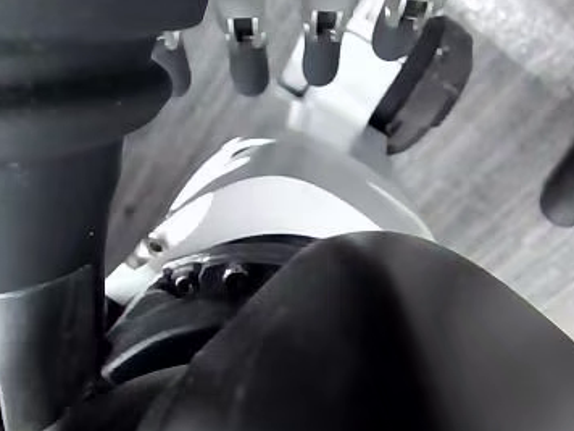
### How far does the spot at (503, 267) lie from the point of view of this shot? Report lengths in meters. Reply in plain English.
It's about 0.683 metres away.

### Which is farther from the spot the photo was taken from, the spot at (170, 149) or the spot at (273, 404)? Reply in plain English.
Farther: the spot at (170, 149)

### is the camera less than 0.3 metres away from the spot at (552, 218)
No.

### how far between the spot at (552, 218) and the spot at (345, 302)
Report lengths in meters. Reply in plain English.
My estimate is 0.635 metres.

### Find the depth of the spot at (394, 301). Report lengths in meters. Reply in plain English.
0.086 metres.

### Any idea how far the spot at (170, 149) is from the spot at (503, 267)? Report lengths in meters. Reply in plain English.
About 0.487 metres, straight-line.

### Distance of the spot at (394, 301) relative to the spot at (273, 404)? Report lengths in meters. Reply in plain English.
Approximately 0.029 metres.

